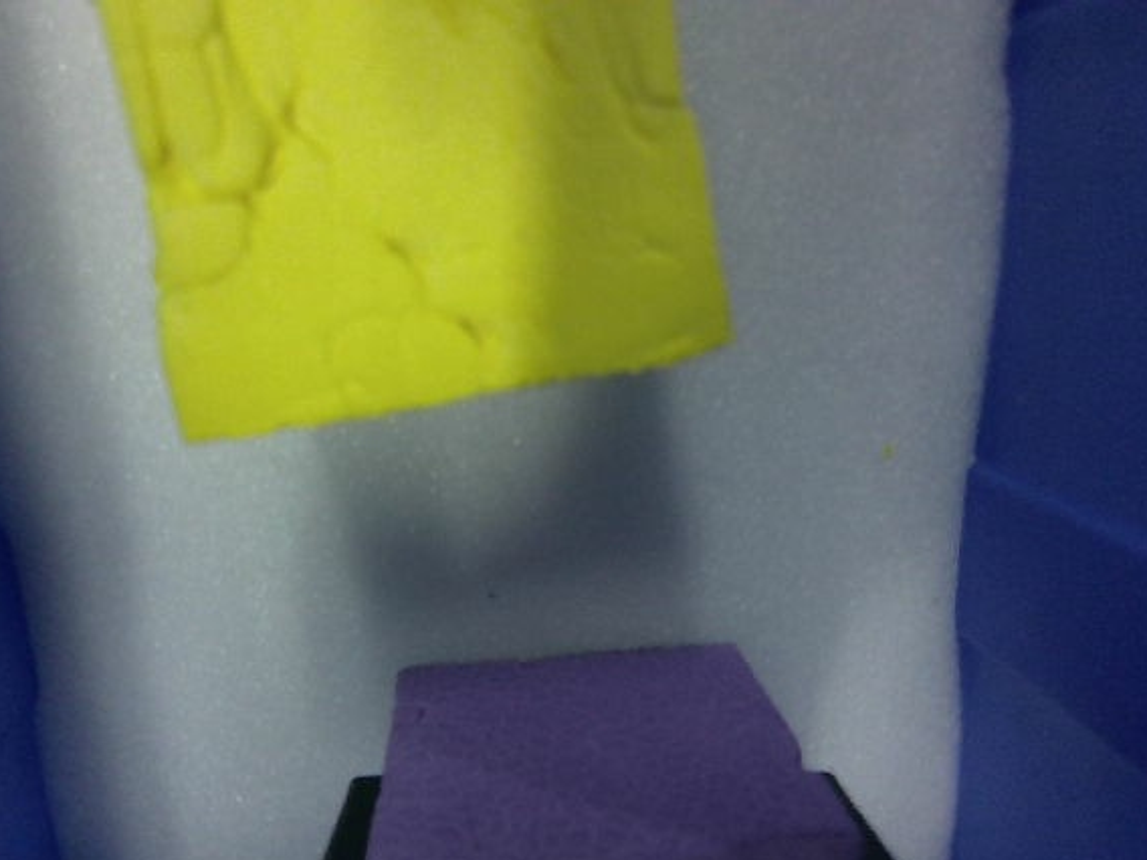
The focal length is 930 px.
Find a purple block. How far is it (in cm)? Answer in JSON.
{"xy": [602, 808], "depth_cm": 12.3}
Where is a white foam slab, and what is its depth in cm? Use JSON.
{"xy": [235, 596], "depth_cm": 16.4}
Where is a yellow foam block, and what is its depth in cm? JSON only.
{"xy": [423, 202], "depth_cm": 9.7}
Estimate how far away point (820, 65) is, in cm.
14.6
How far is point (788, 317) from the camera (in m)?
0.16
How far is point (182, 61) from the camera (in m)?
0.09
